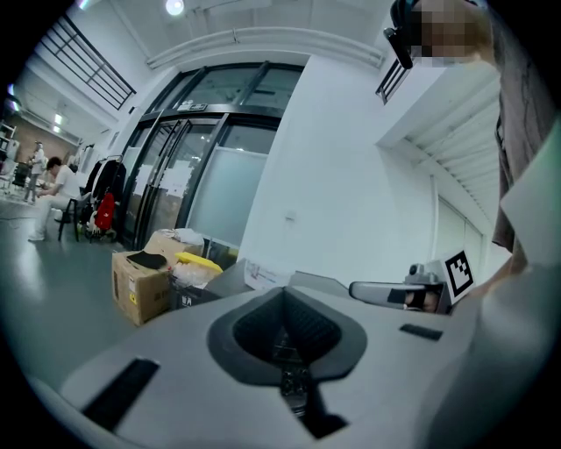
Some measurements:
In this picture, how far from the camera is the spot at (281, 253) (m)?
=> 1.157m or so.
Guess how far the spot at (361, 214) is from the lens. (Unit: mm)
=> Its depth is about 1178mm.
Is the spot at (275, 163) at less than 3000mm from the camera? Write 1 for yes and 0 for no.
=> 1
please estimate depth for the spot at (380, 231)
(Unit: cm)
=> Somewhere near 115.9cm.
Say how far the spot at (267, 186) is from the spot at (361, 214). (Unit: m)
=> They're about 0.951m apart.
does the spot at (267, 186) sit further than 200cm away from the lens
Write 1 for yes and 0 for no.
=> 0
